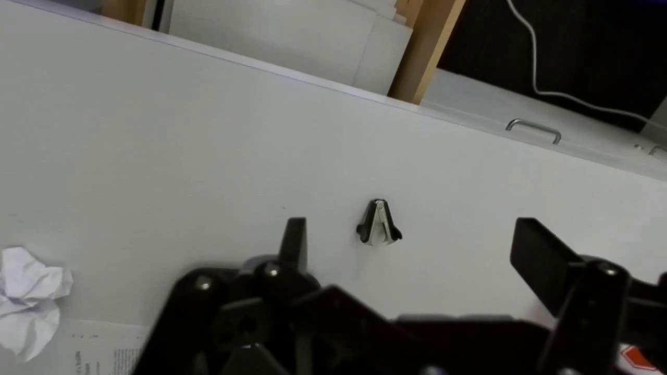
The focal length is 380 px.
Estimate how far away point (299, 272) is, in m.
0.119
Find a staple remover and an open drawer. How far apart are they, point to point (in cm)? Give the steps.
Staple remover: pixel (380, 222), depth ≈ 45.6 cm
Open drawer: pixel (430, 57), depth ≈ 42.5 cm
Offset in the image plane ≈ 19.4 cm
Depth offset = 45.6 − 42.5 = 3.1 cm
Distance = √(offset in the image plane² + depth offset²) = √(19.4² + 3.1²) = 19.6 cm
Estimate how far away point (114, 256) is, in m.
0.422
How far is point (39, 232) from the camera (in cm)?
38.7
